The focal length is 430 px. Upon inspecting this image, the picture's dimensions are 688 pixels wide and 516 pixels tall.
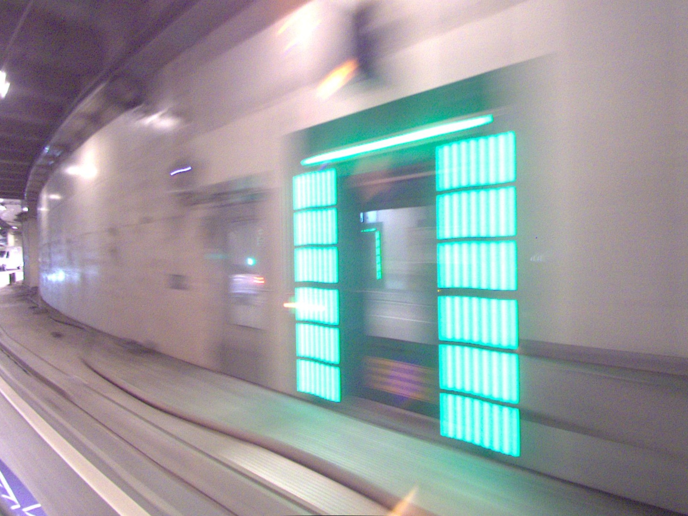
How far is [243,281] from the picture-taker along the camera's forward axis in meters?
5.02

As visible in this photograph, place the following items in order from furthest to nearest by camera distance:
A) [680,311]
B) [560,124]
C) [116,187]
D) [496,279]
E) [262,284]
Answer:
[116,187], [262,284], [496,279], [560,124], [680,311]

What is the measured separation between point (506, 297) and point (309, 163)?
7.33ft

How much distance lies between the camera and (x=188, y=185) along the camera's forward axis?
5374 mm

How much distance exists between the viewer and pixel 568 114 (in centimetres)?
262

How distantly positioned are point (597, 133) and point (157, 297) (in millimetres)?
6101

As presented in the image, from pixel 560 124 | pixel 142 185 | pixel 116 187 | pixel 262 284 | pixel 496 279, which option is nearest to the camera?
pixel 560 124

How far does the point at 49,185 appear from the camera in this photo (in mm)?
13541

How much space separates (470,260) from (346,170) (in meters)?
1.39

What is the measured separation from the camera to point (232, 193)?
493cm

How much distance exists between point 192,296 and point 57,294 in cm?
946

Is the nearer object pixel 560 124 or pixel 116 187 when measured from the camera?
pixel 560 124

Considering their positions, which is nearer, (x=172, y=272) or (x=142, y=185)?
(x=172, y=272)

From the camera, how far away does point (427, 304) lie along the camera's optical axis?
145 inches

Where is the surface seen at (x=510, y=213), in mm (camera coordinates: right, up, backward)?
(1103, 286, -2870)

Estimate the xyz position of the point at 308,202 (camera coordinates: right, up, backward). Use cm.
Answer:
(-35, 53, -421)

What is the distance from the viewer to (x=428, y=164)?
3608mm

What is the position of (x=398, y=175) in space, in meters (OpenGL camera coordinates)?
(0.48, 0.71, -3.79)

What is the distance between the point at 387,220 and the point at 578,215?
176 cm

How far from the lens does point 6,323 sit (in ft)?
36.3

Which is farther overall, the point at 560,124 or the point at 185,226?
the point at 185,226

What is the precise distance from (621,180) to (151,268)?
20.8ft

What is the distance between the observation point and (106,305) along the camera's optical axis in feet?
27.5
